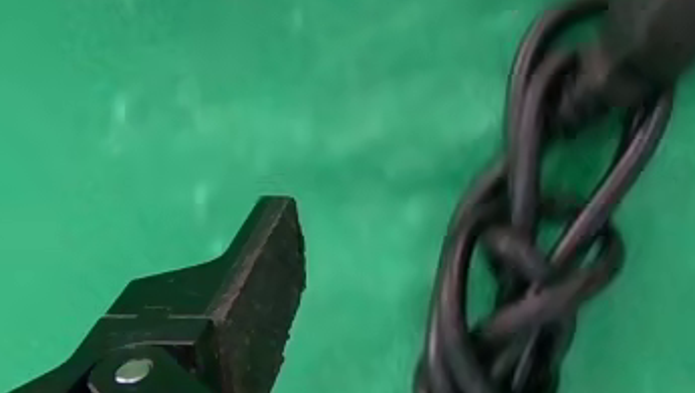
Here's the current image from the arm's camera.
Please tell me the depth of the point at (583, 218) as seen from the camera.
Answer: Approximately 202 mm
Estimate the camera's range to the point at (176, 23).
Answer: Approximately 239 mm
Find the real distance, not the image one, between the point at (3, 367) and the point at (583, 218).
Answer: Approximately 171 mm
